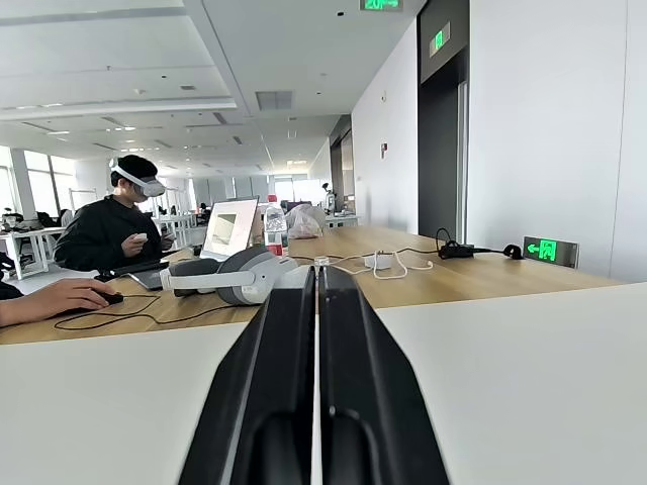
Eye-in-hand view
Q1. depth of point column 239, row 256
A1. Its depth is about 57.8 cm.

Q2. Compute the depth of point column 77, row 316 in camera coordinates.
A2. It's roughly 59.1 cm from the lens.

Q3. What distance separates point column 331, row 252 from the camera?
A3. 107.5 cm, roughly.

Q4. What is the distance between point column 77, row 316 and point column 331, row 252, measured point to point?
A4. My estimate is 70.9 cm.

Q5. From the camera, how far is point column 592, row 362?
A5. I'd estimate 32.3 cm.

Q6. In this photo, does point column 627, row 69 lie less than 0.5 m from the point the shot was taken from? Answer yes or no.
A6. no

